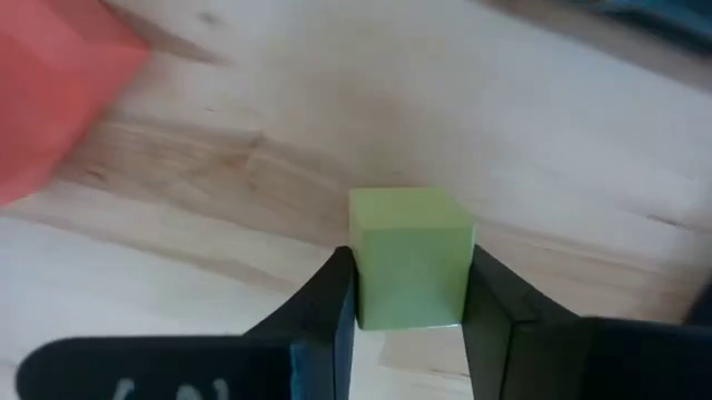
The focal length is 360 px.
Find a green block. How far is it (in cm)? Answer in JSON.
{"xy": [412, 227], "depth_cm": 8.4}
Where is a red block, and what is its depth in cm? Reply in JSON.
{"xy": [72, 55], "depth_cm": 9.6}
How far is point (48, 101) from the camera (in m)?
0.100
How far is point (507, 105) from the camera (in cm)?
11.0
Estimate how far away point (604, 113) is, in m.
0.113
